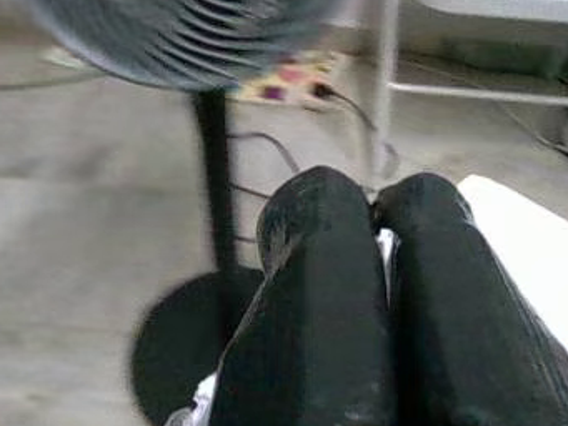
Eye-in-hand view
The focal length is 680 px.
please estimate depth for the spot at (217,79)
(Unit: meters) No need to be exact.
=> 0.49 m
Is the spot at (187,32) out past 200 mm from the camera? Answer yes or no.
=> Yes
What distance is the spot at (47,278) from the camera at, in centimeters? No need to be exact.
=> 104 cm
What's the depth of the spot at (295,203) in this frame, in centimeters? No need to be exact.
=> 9 cm
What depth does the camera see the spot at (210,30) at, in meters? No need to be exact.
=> 0.47 m
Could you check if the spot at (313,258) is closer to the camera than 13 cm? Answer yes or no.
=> Yes
